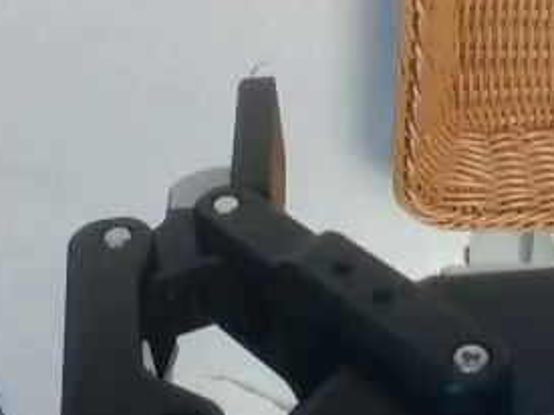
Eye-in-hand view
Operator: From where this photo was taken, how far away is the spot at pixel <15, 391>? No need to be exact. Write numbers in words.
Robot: Ninety centimetres.
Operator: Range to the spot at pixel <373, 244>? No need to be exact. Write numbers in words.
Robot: Seventy-seven centimetres.
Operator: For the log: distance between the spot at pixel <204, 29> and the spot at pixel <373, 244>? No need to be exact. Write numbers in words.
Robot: Nineteen centimetres.
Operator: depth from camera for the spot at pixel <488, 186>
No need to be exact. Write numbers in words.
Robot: Sixty-six centimetres.
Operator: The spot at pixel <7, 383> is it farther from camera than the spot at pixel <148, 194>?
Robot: Yes.
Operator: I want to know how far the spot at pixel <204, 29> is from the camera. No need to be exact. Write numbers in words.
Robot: Sixty-six centimetres.
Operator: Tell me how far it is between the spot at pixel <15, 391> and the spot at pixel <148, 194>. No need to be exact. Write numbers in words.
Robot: Twenty-three centimetres.
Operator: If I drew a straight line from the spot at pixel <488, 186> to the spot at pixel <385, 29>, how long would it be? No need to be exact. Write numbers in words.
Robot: Ten centimetres.
